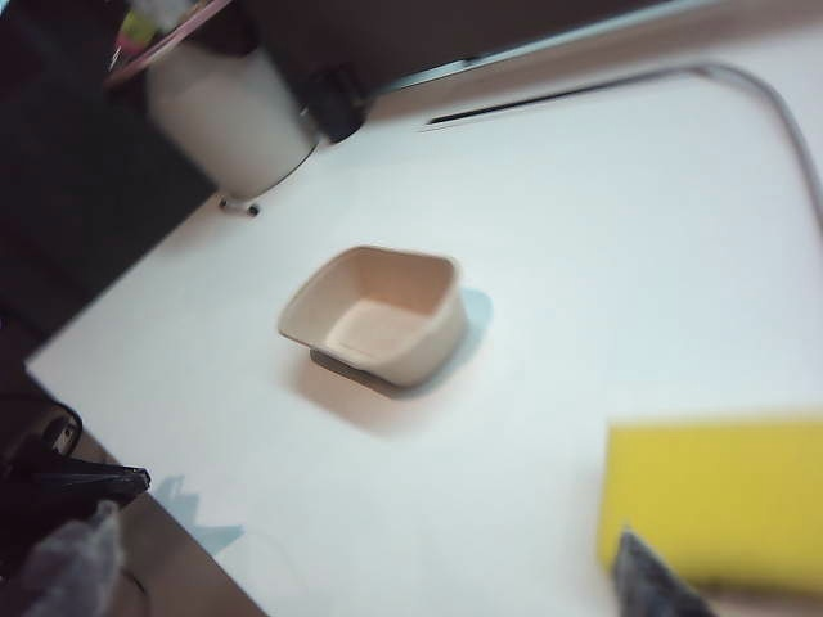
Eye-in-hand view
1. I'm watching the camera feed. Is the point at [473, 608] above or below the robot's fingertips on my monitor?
Below.
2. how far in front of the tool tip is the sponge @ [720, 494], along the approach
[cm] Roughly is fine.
Approximately 11 centimeters.
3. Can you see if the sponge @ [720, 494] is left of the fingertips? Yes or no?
No.
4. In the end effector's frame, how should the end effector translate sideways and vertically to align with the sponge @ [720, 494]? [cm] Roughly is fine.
Right by 13 centimeters; down by 11 centimeters.
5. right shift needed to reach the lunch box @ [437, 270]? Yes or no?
Yes.
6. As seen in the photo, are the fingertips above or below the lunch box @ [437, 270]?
Below.
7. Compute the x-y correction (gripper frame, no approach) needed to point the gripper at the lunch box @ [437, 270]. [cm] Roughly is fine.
Right by 2 centimeters; down by 14 centimeters.
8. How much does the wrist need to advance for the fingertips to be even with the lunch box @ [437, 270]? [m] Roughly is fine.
Approximately 0.35 meters.
